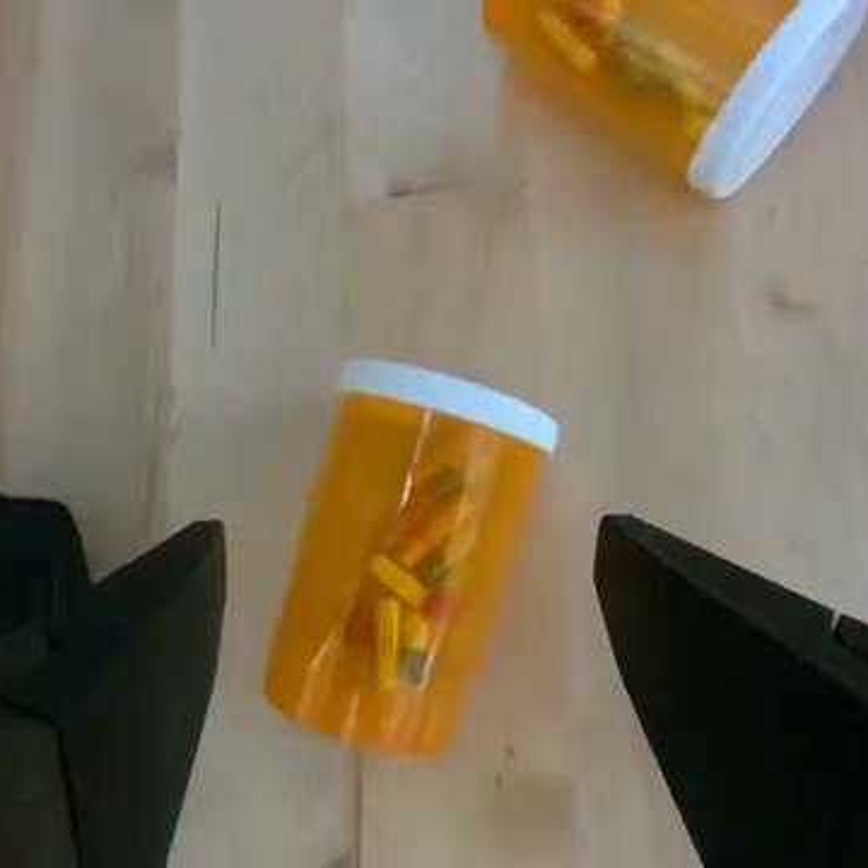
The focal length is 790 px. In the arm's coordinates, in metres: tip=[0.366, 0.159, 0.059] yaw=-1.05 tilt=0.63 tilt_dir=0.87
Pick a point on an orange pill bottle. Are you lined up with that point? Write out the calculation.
Orange pill bottle: pixel (399, 567)
Going straight down, the gripper lands at: (467, 577)
Offset right in the picture ~ -0.013 m
Offset up in the picture ~ 0.002 m
Picture right, in the arm's axes = (cos(yaw), sin(yaw)) = (cos(-1.05), sin(-1.05)) = (0.498, -0.867)
Picture up, in the arm's axes = (-sin(yaw), cos(yaw)) = (0.867, 0.498)
Move = offset right * picture right + offset up * picture up = -0.013 * (0.498, -0.867) + 0.002 * (0.867, 0.498) = (-0.005, 0.012) m
New position = tip + move = (0.366, 0.159) + (-0.005, 0.012) = (0.361, 0.171) m
Length of the move = sqrt((-0.005)**2 + 0.012**2) = 0.013 m
Lined up (within 0.02 m)? 0.013 < 0.02, so yes
